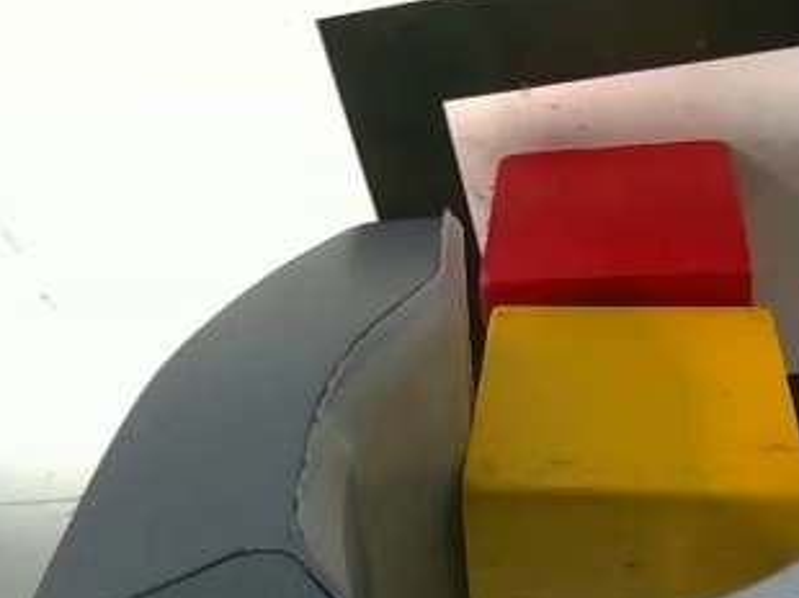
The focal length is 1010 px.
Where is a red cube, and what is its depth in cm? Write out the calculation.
Position in the image: (599, 228)
Opposite edges: (488, 233), (743, 222)
Span in pixels = √((743 − 488)² + (233 − 222)²) = 255 px
Physical span ≈ 3.9 cm
Depth = focal length × physical span ÷ span in pixels = 1010 × 3.9 ÷ 255 = 15.4 cm
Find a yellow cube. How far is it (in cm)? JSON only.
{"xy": [563, 485], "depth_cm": 11.4}
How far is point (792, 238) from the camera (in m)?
0.185
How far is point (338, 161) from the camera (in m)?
0.186
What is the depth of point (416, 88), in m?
0.175
